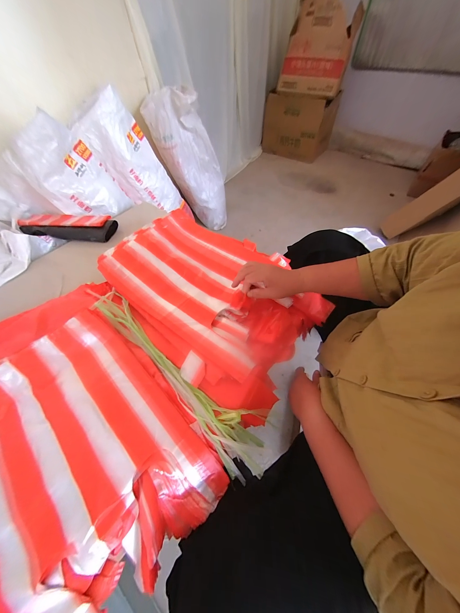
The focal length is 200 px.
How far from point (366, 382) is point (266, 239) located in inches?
48.47

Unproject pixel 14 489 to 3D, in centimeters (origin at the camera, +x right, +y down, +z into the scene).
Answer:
(-32.7, 27.8, 29.9)

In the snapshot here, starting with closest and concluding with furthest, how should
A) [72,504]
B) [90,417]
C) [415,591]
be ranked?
[415,591]
[72,504]
[90,417]

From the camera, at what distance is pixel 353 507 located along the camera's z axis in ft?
0.902

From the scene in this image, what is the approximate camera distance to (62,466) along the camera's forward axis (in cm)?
30.9

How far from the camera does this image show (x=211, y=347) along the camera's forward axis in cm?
41.1

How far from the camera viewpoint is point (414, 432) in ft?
0.685

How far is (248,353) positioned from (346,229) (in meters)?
0.703

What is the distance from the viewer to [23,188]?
2.163 ft

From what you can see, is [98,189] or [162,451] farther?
[98,189]

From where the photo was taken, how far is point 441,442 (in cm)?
18.6

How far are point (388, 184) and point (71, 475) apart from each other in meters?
2.081

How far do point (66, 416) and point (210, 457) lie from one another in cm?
26.0

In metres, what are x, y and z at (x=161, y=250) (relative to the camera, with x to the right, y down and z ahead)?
(-0.188, -0.155, 0.540)

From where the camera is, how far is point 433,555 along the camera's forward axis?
0.547 feet

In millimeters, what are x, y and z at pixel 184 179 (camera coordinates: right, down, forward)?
(-261, -720, 1120)

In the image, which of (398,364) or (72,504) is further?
(72,504)

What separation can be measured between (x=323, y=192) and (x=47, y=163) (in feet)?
5.441

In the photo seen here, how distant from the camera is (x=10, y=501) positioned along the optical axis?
0.958 ft

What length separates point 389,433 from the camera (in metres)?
0.232

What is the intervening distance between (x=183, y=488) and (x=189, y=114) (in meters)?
1.303

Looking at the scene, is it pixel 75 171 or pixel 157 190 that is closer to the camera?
pixel 75 171

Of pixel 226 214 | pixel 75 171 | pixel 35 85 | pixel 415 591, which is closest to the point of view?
pixel 415 591
